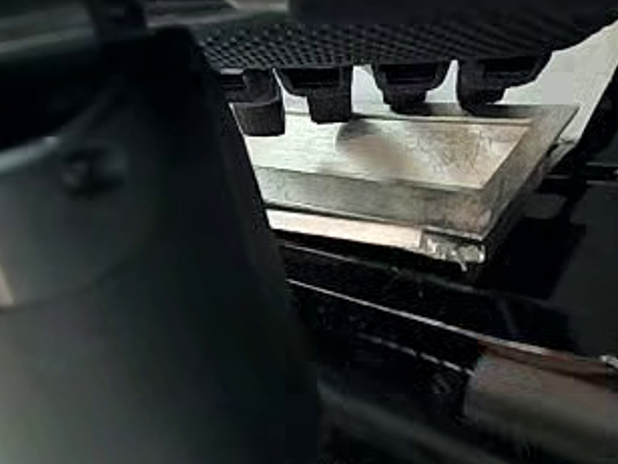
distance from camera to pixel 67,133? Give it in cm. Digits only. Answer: 4.8
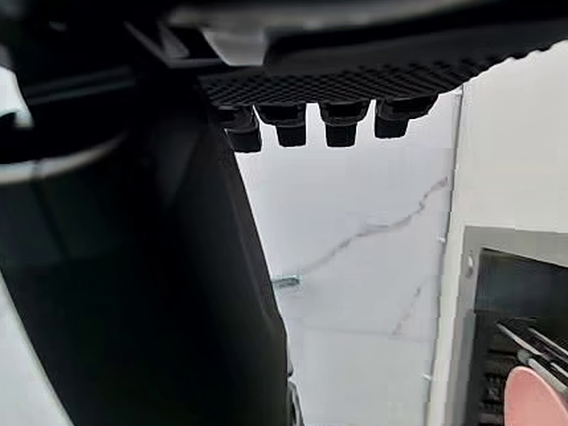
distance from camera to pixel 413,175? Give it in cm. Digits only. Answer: 57.0
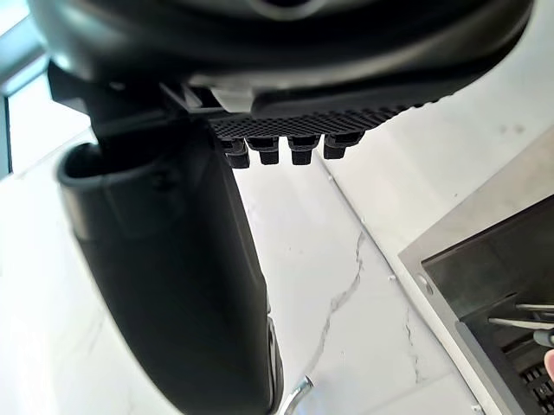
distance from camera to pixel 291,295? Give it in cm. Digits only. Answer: 46.5
